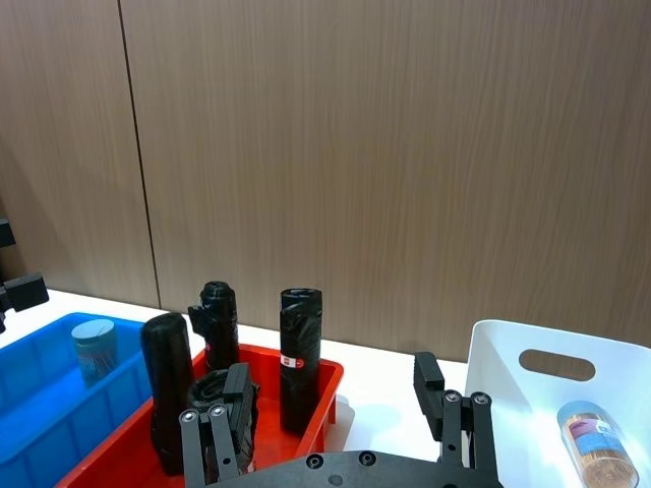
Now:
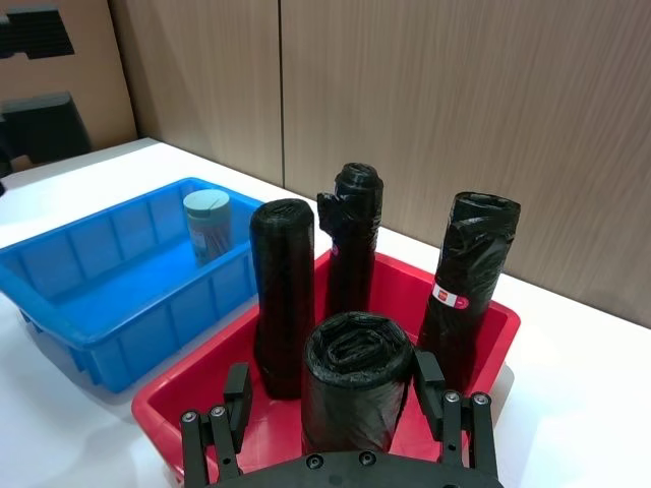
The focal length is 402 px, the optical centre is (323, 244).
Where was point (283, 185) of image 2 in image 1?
[159, 306]
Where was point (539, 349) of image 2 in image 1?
[371, 391]
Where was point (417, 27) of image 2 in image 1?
[248, 182]
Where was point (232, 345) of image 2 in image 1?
[133, 434]
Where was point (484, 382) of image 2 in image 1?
[320, 412]
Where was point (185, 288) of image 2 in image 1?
[85, 401]
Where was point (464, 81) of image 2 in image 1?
[286, 214]
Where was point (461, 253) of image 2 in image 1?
[289, 329]
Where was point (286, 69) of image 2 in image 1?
[153, 215]
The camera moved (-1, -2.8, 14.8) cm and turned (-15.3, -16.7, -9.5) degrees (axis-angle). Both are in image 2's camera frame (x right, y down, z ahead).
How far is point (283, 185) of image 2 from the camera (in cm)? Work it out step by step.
Same point in image 1: (159, 306)
Lens distortion: small
Without the rotation = (159, 306) rotated by (15.3, 16.7, 9.5) degrees = (286, 180)
Shift in y = 180 − 185 = -5 px, too small to triangulate
Depth ≈ 65.8 cm
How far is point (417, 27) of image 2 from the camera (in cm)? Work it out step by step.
Same point in image 1: (248, 182)
Lens distortion: small
Without the rotation = (248, 182) rotated by (15.3, 16.7, 9.5) degrees = (387, 63)
Shift in y = 63 − 27 = 36 px
Pixels from centre = 63 − 244 = -181 px
Depth = (focal length × move down − pixels from centre × move ahead) / shift = (402 × (-2.8) − (-181) × 14.8) / 36 = (-1125.6 − (-2678.8)) / 36 = 1553.2 / 36 = 43.1 cm
